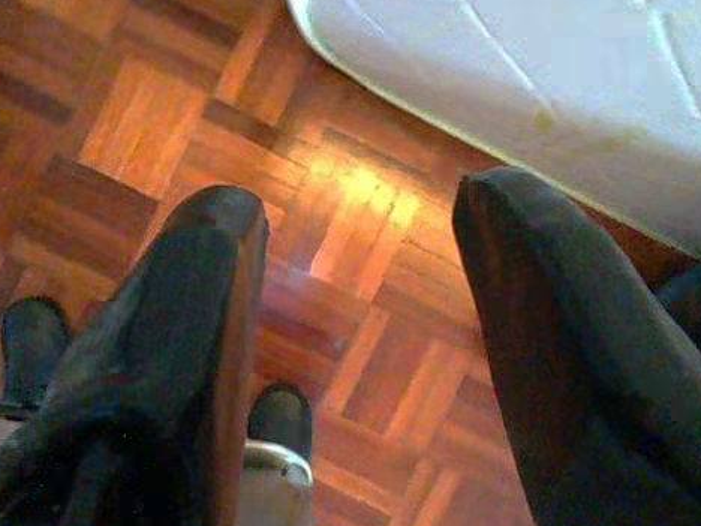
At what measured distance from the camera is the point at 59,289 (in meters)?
0.668

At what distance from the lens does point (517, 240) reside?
77 mm

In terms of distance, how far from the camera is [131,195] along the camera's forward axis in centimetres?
65.8

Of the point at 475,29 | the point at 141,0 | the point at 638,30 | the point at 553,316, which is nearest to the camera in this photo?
the point at 553,316

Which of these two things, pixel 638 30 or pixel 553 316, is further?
pixel 638 30

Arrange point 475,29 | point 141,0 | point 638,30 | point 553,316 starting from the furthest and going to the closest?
point 141,0 → point 475,29 → point 638,30 → point 553,316

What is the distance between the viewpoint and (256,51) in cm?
64.4

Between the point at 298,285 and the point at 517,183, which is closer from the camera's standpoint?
the point at 517,183

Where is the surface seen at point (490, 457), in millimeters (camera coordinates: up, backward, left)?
(-220, -685, -158)

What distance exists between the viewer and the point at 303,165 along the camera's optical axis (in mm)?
659

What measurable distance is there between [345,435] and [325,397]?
0.047 metres

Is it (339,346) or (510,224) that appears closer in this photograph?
(510,224)

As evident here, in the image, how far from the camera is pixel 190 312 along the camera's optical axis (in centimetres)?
6.3

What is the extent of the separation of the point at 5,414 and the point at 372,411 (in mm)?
372

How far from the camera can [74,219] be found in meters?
0.659

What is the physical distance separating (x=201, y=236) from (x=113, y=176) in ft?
2.086

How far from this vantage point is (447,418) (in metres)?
0.683

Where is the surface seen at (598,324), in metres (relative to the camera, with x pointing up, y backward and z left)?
(-0.006, -0.062, -0.025)

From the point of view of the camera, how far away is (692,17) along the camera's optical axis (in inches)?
11.59

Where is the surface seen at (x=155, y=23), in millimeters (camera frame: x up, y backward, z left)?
(257, -642, 210)

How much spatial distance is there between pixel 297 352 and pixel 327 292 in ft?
0.246

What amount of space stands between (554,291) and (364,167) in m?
0.604

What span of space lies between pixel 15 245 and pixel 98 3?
276 mm
